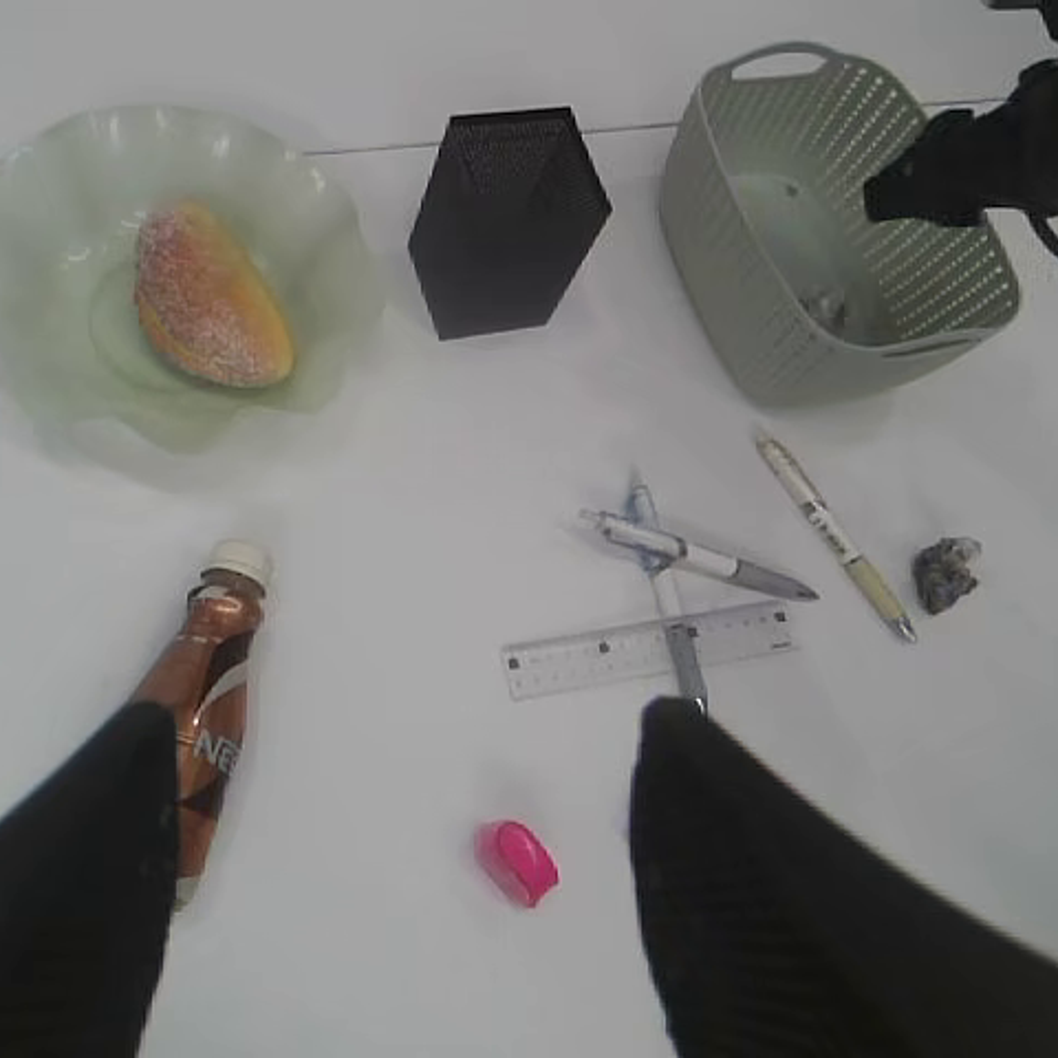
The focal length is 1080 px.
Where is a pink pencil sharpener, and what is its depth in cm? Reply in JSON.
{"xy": [510, 849], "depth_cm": 49.4}
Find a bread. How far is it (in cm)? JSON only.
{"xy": [206, 307], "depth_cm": 55.2}
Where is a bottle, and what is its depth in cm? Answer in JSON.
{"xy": [197, 677], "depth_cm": 48.1}
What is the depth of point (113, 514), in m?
0.562
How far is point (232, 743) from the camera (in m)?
0.480
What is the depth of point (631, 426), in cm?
64.6
